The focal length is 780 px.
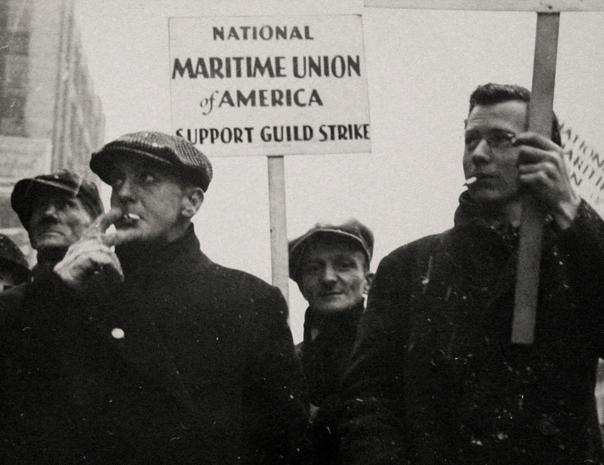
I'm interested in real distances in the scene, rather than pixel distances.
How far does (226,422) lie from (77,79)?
1443 millimetres

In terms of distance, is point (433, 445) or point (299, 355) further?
point (299, 355)

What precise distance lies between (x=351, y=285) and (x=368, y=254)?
0.14 meters

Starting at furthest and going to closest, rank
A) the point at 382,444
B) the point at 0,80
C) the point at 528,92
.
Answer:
the point at 0,80 → the point at 528,92 → the point at 382,444

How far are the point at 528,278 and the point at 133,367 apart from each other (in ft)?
3.68

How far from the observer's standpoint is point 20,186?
2547mm

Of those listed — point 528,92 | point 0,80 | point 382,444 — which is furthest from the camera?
point 0,80

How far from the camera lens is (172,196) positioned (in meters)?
2.48

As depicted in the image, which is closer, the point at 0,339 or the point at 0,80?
the point at 0,339

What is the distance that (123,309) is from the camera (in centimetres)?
229

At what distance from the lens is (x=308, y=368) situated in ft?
8.26

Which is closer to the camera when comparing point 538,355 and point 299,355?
point 538,355

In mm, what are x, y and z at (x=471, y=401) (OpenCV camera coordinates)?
(439, 437, 2014)

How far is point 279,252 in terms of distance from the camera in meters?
2.51

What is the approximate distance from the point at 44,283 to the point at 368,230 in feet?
3.75

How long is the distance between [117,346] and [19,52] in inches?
50.9

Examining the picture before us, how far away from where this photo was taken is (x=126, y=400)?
2.21m

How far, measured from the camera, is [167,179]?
97.6 inches

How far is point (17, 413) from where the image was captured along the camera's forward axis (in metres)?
2.16

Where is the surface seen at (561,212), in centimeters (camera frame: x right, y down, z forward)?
(67, -5, 201)

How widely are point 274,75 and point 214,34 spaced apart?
9.8 inches

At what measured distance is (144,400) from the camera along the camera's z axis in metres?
2.22

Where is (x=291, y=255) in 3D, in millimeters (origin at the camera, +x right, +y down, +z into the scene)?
(-37, 82, 2773)
